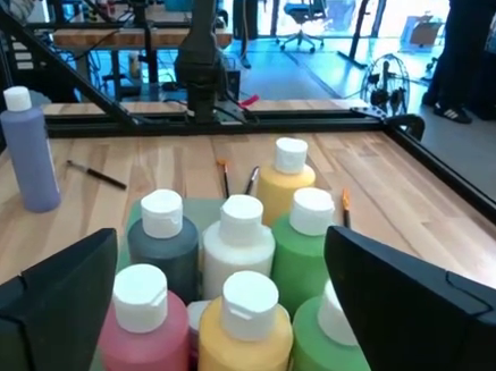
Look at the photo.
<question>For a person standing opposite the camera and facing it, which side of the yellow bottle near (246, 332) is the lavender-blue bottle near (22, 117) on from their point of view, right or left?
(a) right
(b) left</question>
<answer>a</answer>
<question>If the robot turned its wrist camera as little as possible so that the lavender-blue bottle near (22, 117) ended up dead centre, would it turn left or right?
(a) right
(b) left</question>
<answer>b</answer>
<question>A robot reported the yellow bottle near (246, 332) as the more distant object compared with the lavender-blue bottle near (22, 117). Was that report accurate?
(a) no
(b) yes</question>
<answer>a</answer>
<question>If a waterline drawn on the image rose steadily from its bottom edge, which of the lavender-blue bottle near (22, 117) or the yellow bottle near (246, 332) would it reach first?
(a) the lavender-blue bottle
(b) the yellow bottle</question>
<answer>b</answer>
